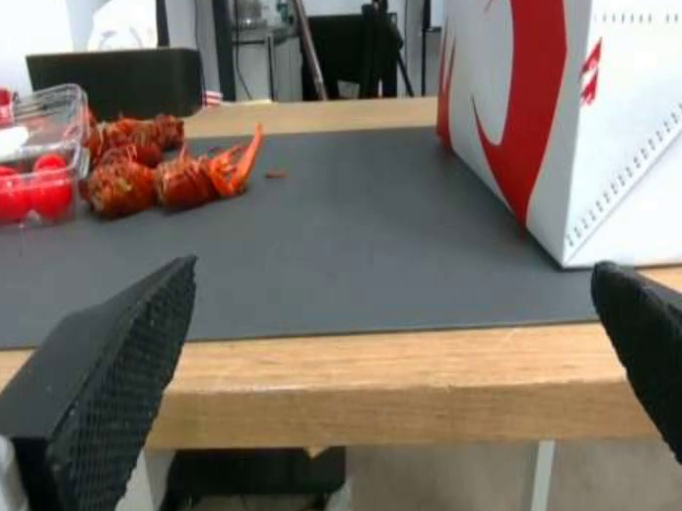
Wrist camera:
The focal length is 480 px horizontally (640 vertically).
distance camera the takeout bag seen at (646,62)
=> 22.5 cm.
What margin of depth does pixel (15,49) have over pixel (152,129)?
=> Approximately 29.5 cm.
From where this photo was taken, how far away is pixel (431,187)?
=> About 38.6 cm from the camera.
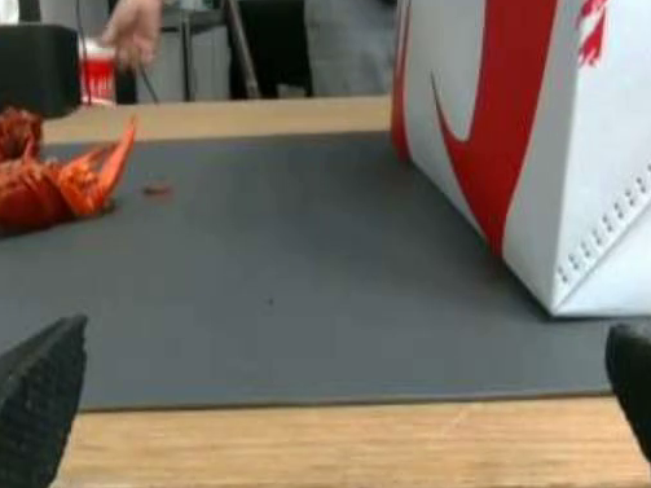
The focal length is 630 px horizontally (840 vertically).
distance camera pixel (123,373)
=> 20.2 cm.
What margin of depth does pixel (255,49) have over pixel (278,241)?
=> Approximately 243.1 cm.
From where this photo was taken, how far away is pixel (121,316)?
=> About 24.0 cm from the camera.
